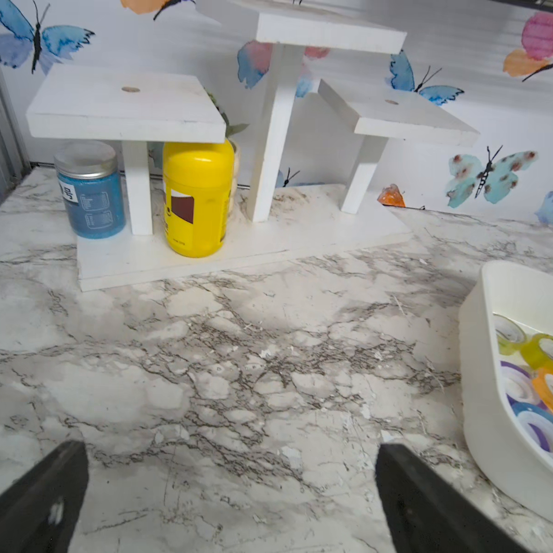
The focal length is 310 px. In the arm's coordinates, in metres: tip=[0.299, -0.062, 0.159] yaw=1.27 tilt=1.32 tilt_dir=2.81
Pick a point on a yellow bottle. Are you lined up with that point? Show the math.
Yellow bottle: at (198, 196)
Spot straight below the gripper: below the picture
Offset right in the picture: about -0.025 m
Offset up in the picture: about 0.240 m
Picture right, in the arm's axes = (cos(yaw), sin(yaw)) = (cos(1.27), sin(1.27)) = (0.296, 0.955)
Picture up, in the arm's axes = (-sin(yaw), cos(yaw)) = (-0.955, 0.296)
Move = offset right * picture right + offset up * picture up = -0.025 * (0.296, 0.955) + 0.240 * (-0.955, 0.296) = (-0.237, 0.047) m
New position = tip + move = (0.299, -0.062) + (-0.237, 0.047) = (0.062, -0.015) m
Length of the move = sqrt((-0.237)^2 + 0.047^2) = 0.242 m
Lined up (within 0.02 m)? 0.242 >= 0.02, so no
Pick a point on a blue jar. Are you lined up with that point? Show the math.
Blue jar: at (91, 192)
Spot straight below the gripper: below the picture
Offset right in the picture: about -0.138 m
Offset up in the picture: about 0.261 m
Picture right, in the arm's axes = (cos(yaw), sin(yaw)) = (cos(1.27), sin(1.27)) = (0.296, 0.955)
Picture up, in the arm's axes = (-sin(yaw), cos(yaw)) = (-0.955, 0.296)
Move = offset right * picture right + offset up * picture up = -0.138 * (0.296, 0.955) + 0.261 * (-0.955, 0.296) = (-0.290, -0.055) m
New position = tip + move = (0.299, -0.062) + (-0.290, -0.055) = (0.009, -0.117) m
Length of the move = sqrt((-0.290)^2 + (-0.055)^2) = 0.295 m
Lined up (within 0.02 m)? 0.295 >= 0.02, so no
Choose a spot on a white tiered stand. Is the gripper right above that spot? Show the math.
White tiered stand: at (126, 102)
Spot straight below the gripper: below the picture
Offset right in the picture: about -0.092 m
Offset up in the picture: about 0.253 m
Picture right, in the arm's axes = (cos(yaw), sin(yaw)) = (cos(1.27), sin(1.27)) = (0.296, 0.955)
Picture up, in the arm's axes = (-sin(yaw), cos(yaw)) = (-0.955, 0.296)
Move = offset right * picture right + offset up * picture up = -0.092 * (0.296, 0.955) + 0.253 * (-0.955, 0.296) = (-0.269, -0.013) m
New position = tip + move = (0.299, -0.062) + (-0.269, -0.013) = (0.030, -0.075) m
Length of the move = sqrt((-0.269)^2 + (-0.013)^2) = 0.269 m
Lined up (within 0.02 m)? 0.269 >= 0.02, so no
